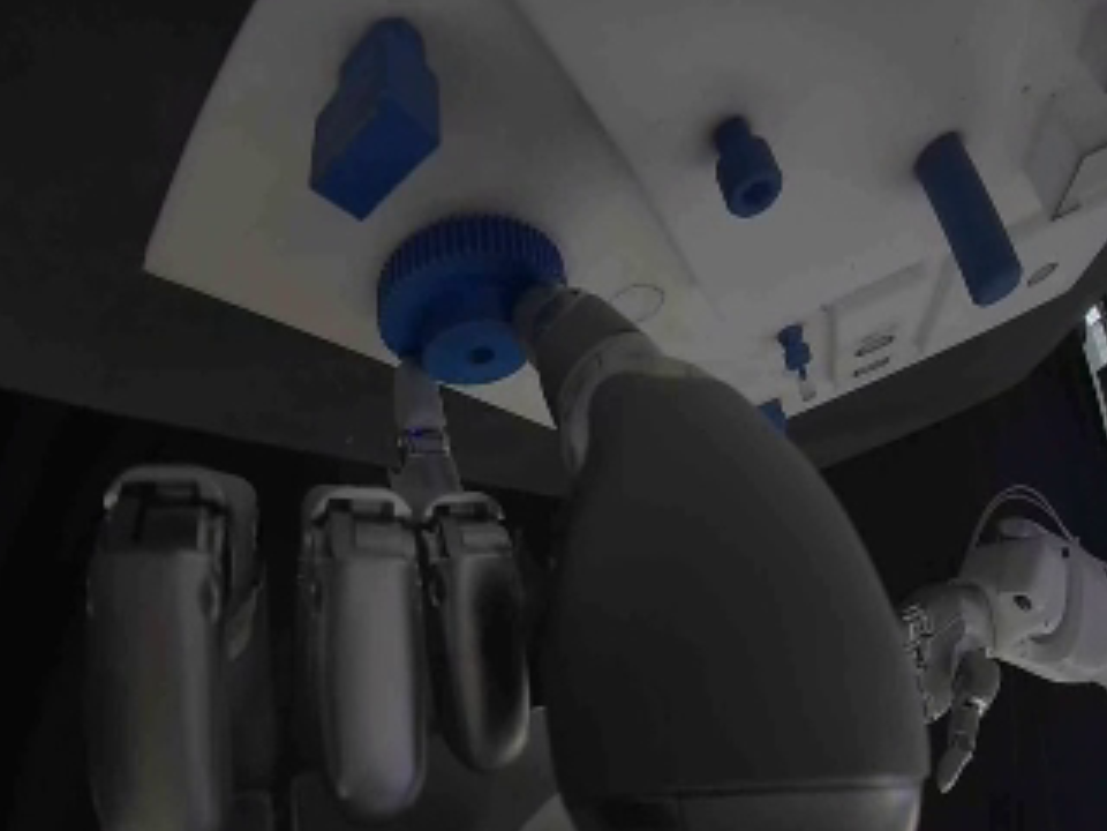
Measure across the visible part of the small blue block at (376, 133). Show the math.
Real size ≈ 3.1 cm
Edge pixels: (343, 209), (421, 32)
Size in pixels = √((421 - 343)² + (209 - 32)²) = 193 px
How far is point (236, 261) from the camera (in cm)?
11.4
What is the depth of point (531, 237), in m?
0.128
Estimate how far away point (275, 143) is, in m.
0.087
